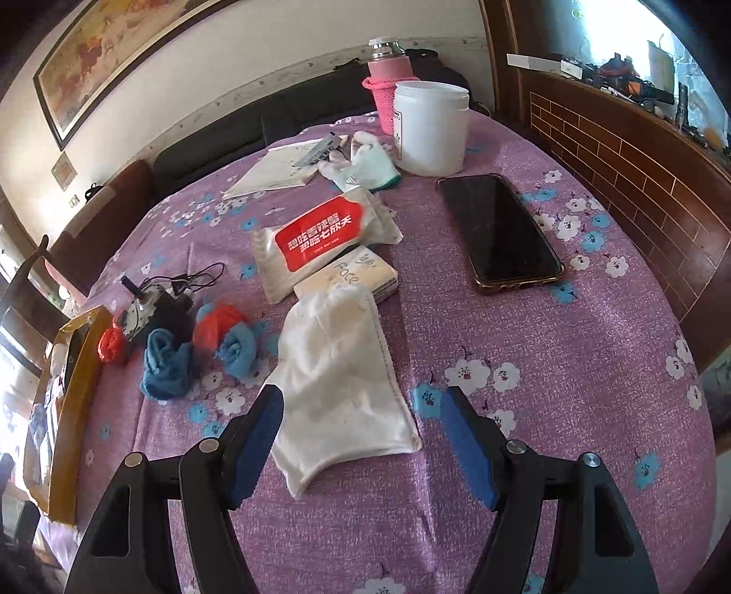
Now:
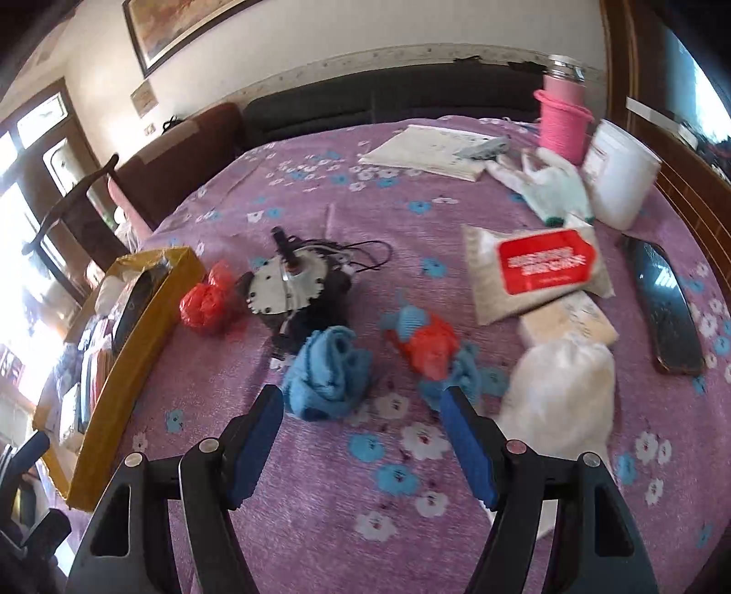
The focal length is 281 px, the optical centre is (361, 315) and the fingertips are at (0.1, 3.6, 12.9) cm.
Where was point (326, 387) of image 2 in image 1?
[156, 370]
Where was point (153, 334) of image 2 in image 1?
[86, 375]
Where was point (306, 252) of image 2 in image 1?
[151, 287]
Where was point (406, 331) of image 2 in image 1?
[199, 323]
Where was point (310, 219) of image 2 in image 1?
[180, 259]
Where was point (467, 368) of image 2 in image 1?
[236, 336]
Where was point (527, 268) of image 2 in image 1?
[303, 245]
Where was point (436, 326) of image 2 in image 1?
[217, 312]
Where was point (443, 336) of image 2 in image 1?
[217, 318]
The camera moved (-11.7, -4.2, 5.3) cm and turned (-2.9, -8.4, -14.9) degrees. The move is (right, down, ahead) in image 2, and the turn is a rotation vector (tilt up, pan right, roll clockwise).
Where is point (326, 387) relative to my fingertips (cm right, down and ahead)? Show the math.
Match in image 1: (156, 370)
Lens distortion: too large to triangulate
Depth: about 13.9 cm
Right of the camera: about -1.8 cm
Down from the camera: about 3.7 cm
Offset = (right, down, depth) - fingertips = (-1.8, 3.7, 13.9) - (0.1, 3.6, 12.9) = (-1.9, 0.1, 1.0) cm
Between the fingers? maybe
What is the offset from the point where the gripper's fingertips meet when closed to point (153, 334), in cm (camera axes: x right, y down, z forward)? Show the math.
Match in image 1: (86, 375)
Lens distortion: too large to triangulate
Depth: about 22.0 cm
Right of the camera: about -20.4 cm
Down from the camera: about 1.8 cm
Offset = (right, down, depth) - fingertips = (-20.4, 1.8, 22.0) - (0.1, 3.6, 12.9) = (-20.5, -1.8, 9.1) cm
Between the fingers? no
